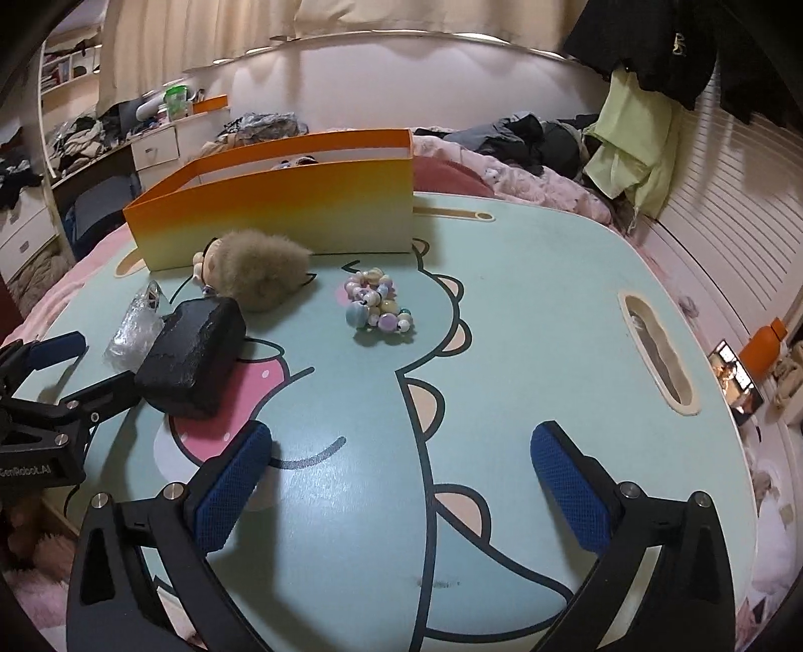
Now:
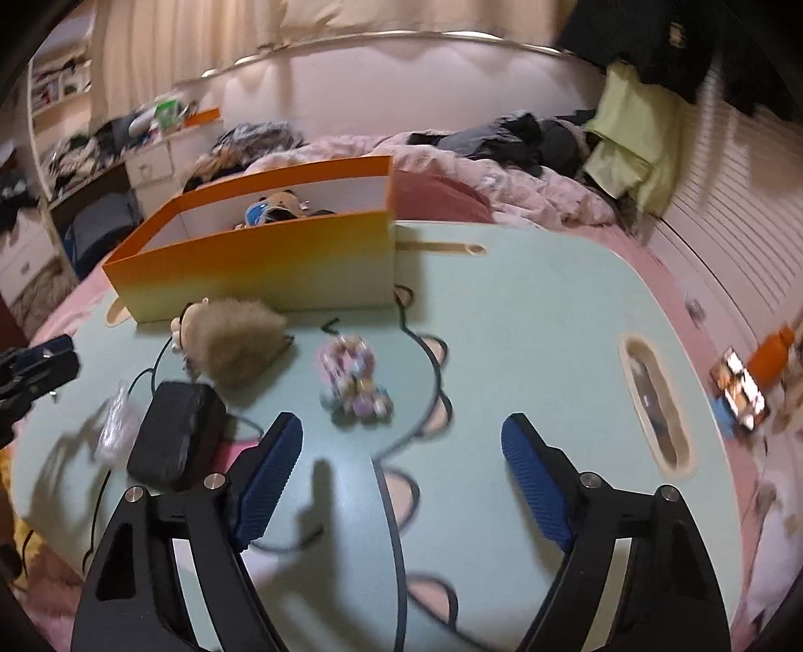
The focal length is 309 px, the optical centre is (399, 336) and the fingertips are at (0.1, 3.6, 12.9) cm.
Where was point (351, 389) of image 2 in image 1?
[376, 306]
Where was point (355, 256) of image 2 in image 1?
[381, 201]
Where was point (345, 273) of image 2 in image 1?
[369, 216]
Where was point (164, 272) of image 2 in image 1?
[187, 214]
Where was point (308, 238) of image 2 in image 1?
[334, 182]
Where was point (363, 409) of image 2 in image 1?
[388, 324]
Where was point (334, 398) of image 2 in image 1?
[361, 312]
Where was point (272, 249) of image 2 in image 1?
[298, 192]
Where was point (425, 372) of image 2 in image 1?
[443, 303]
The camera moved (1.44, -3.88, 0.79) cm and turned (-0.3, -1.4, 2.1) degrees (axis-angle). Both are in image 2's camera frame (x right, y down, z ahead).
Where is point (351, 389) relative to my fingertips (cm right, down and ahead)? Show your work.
Same point in image 1: (376, 306)
Lens distortion: small
Without the rotation = (376, 306) rotated by (0.3, 1.4, -2.1) degrees = (382, 305)
Disparity in y = 305 − 389 = -84 px
Pixels from centre = 305 − 336 = -31 px
Depth = (focal length × move down − pixels from centre × move ahead) / disparity = (309 × (-3.88) − (-31) × 0.79) / (-84) = (-1198.92 − (-24.49)) / (-84) = -1174.43 / (-84) = 14.0 cm
Right of the camera = (x − centre x) × depth / focal length = (351 − 399) × 14.0 / 309 = -2.2 cm
Down from the camera = (y − centre y) × depth / focal length = (389 − 336) × 14.0 / 309 = 2.4 cm
From the fingertips = (right, down, depth) − fingertips = (-2.2, 2.4, 14.0) − (0.1, 3.6, 12.9) = (-2.3, -1.2, 1.1) cm
Between the fingers? maybe
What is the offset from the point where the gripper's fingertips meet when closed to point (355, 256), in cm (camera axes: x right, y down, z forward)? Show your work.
Same point in image 1: (381, 201)
Lens distortion: too large to triangulate
Depth ≈ 16.5 cm
Right of the camera = (x − centre x) × depth / focal length = (355 − 399) × 16.5 / 309 = -2.3 cm
Down from the camera = (y − centre y) × depth / focal length = (256 − 336) × 16.5 / 309 = -4.3 cm
From the fingertips = (right, down, depth) − fingertips = (-2.3, -4.3, 16.5) − (0.1, 3.6, 12.9) = (-2.4, -7.9, 3.6) cm
Between the fingers? no
